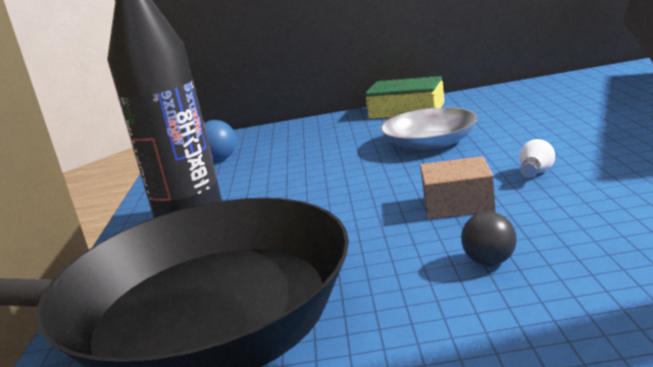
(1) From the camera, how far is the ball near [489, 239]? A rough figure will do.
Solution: 0.47 metres
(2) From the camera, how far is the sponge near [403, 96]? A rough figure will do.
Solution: 0.89 metres
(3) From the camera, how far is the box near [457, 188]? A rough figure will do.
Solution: 0.58 metres
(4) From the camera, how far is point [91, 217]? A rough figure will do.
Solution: 2.60 metres
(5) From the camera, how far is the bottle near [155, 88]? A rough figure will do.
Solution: 0.59 metres
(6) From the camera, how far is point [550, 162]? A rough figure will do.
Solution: 0.63 metres
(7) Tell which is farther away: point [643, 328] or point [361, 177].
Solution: Point [361, 177]
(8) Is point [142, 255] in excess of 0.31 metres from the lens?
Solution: Yes
